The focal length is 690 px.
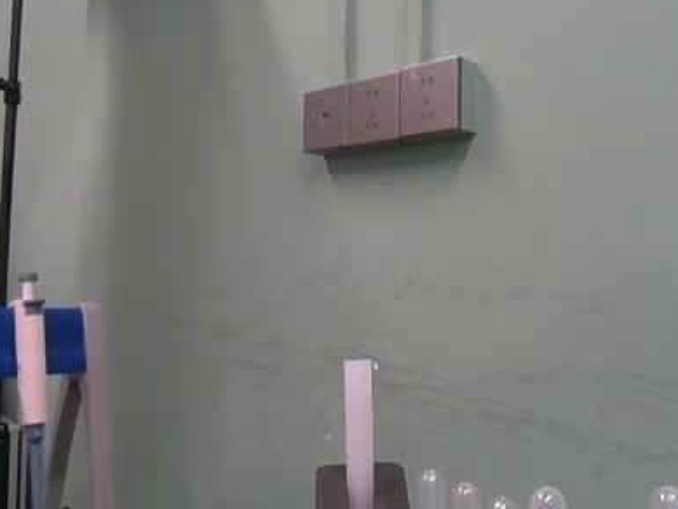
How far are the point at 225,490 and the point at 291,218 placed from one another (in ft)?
1.54

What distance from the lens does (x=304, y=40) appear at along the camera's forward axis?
3.378ft

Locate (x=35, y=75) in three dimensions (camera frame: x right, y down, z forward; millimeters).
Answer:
(-797, -470, 1761)

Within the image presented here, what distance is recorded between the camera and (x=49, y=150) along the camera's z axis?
5.518 ft

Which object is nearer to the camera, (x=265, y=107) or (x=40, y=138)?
(x=265, y=107)

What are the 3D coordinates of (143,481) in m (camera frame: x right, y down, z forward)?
(-0.377, 0.438, 1.316)

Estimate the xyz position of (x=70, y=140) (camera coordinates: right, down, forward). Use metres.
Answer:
(-0.635, -0.270, 1.594)

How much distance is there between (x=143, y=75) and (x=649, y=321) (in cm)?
106.8

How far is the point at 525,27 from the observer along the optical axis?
30.40 inches

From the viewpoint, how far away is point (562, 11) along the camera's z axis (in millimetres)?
741

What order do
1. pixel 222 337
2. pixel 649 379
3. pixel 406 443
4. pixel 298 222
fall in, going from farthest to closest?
1. pixel 222 337
2. pixel 298 222
3. pixel 406 443
4. pixel 649 379

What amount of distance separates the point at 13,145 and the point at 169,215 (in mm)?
296

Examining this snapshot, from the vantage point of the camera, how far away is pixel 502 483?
77.9 cm

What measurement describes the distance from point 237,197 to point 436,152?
0.40 m

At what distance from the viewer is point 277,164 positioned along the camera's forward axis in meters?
1.06

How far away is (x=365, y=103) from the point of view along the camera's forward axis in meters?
0.90

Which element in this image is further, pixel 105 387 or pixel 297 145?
pixel 297 145

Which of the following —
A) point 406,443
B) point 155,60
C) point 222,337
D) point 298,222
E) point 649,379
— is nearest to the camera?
point 649,379

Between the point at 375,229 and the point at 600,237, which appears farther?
the point at 375,229

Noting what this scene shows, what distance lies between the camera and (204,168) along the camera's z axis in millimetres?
1204

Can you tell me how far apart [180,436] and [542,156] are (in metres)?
0.82

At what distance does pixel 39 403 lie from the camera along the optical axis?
0.64 meters

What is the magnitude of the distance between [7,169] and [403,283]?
2.443 feet
